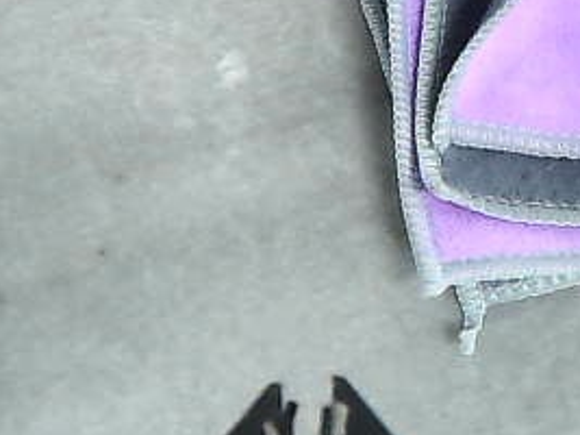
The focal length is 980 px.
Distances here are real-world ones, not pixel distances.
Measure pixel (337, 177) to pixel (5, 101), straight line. The estimated distance from pixel (5, 101) to pixel (337, 177) is 9.1 centimetres.
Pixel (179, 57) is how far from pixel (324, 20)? Taking depth into account, pixel (324, 20) and pixel (179, 57) are 4.3 centimetres apart.
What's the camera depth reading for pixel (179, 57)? The range from the camera to pixel (179, 57) is 27.1 centimetres.
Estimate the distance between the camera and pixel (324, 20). Seen from the camera, pixel (324, 20) lies at a depth of 28.0 centimetres.
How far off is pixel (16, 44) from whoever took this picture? Seen from the camera, pixel (16, 44) lies at a depth of 26.5 centimetres.
